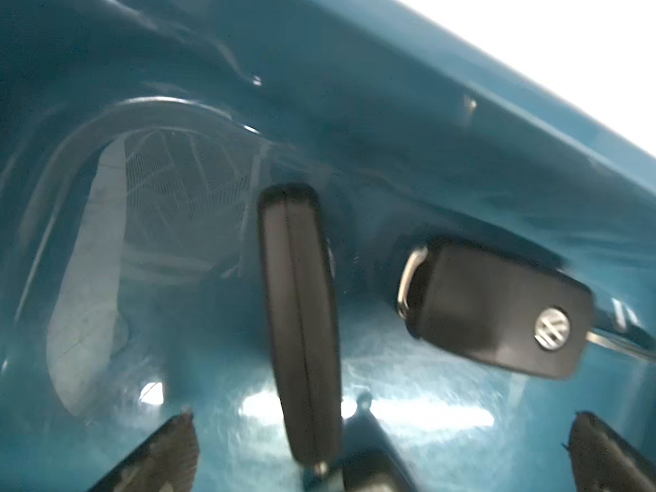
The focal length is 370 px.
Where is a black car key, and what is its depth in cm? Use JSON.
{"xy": [300, 322], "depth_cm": 8.5}
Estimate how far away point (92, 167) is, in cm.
9.5
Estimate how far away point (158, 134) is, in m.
0.097
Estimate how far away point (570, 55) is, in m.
0.129
